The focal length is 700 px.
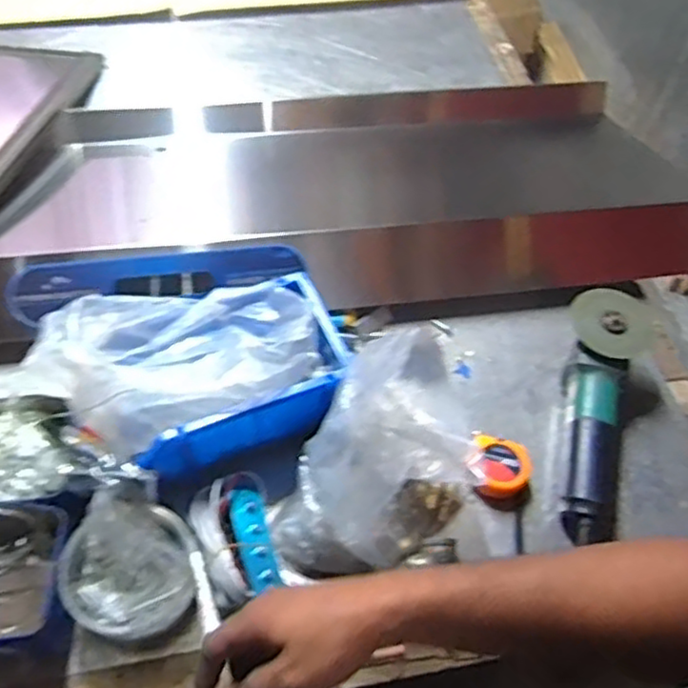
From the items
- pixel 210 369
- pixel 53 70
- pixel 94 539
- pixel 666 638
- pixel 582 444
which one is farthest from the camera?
pixel 53 70

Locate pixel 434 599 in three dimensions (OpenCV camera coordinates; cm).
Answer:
(5.7, 16.2, 44.5)

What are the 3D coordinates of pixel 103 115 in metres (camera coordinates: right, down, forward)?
(-0.379, -0.359, 1.107)

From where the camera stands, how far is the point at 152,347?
730mm

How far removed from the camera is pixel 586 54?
2624mm

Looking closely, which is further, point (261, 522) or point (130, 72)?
point (130, 72)

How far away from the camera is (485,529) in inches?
30.36

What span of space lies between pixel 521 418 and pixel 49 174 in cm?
75.8

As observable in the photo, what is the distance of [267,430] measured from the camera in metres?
0.75

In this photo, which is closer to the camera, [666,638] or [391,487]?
[666,638]

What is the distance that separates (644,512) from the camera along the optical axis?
0.82m

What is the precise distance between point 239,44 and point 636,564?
45.07 inches

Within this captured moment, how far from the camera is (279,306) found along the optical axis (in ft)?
2.46

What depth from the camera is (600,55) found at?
2.52m

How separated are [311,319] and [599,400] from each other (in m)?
0.35

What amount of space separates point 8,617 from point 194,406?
0.809 ft

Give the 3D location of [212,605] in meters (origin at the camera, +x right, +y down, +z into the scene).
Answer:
(-0.130, 0.257, 0.692)

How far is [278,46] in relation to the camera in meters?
1.29

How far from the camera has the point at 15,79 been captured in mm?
1102

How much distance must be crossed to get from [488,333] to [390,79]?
1.777 ft

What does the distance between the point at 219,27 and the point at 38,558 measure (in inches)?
39.27

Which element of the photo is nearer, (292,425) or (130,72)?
(292,425)

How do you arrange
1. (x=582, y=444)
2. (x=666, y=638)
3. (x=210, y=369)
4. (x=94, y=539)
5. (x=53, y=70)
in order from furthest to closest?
(x=53, y=70) → (x=582, y=444) → (x=210, y=369) → (x=94, y=539) → (x=666, y=638)
